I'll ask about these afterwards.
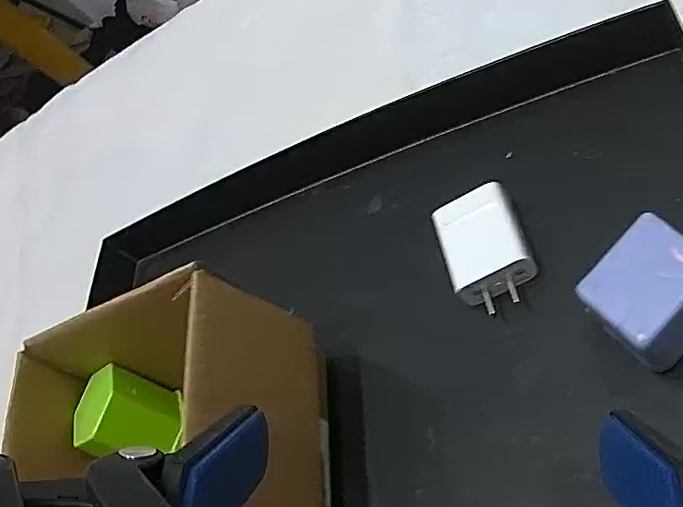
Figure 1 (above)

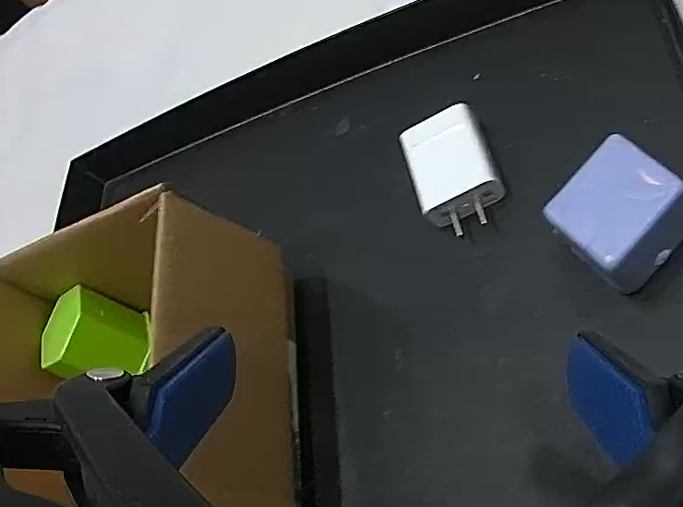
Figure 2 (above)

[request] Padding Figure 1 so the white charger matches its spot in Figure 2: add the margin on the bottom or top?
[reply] bottom
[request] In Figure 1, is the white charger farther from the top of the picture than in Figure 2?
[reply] yes
